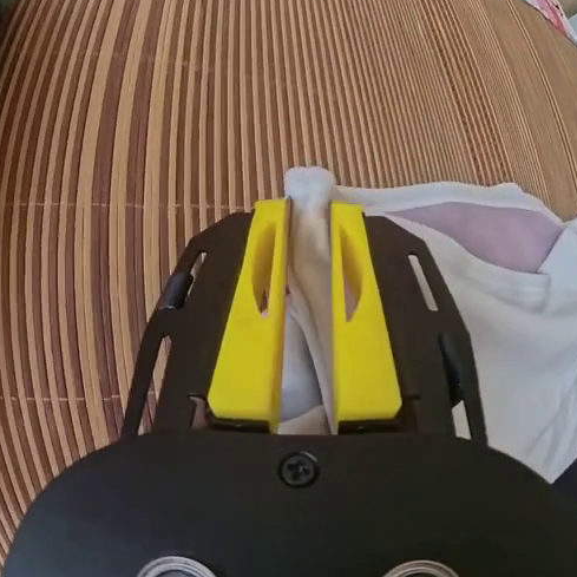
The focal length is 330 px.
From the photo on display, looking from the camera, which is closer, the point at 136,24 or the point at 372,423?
the point at 372,423

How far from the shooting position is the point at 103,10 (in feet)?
0.532

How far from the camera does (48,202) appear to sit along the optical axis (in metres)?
0.158

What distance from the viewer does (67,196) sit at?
0.163 meters

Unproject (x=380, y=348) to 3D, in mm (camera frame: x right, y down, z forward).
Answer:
(21, 15, 77)

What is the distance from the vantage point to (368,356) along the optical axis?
0.076m

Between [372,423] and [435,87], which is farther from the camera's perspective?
[435,87]

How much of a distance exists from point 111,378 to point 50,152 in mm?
133

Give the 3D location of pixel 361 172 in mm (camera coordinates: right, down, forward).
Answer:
(58, -90, 248)

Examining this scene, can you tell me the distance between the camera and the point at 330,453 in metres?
0.056

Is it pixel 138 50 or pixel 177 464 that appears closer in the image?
pixel 177 464

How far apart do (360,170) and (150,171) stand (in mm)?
158

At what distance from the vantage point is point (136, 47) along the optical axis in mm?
175

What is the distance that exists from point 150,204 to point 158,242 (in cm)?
2.3

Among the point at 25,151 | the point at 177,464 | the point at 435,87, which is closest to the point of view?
the point at 177,464

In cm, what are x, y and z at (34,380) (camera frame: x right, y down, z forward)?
(-13.8, 5.8, 15.3)

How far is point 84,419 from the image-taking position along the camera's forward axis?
16.4cm

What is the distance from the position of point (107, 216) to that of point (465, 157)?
34.2 centimetres

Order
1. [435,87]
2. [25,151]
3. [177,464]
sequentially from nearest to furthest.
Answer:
[177,464]
[25,151]
[435,87]

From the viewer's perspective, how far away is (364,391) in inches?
2.80

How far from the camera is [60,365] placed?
0.160m

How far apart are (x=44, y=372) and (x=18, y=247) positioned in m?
0.069

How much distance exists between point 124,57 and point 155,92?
3.7cm
